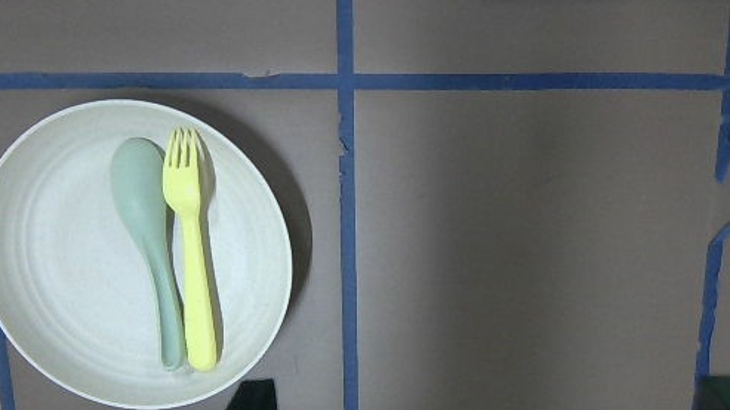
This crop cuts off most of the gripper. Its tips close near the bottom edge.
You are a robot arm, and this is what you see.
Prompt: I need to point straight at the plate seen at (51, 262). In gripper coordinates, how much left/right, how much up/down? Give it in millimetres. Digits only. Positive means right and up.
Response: [-268, -45]

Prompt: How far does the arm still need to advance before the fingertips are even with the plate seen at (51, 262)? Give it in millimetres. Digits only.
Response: 284

